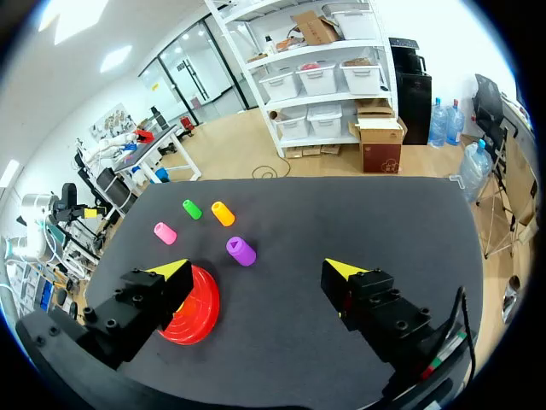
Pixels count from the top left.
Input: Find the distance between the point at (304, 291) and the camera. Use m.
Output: 0.25 m
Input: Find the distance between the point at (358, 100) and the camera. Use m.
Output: 1.21 m
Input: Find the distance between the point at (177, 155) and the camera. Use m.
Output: 3.21 m
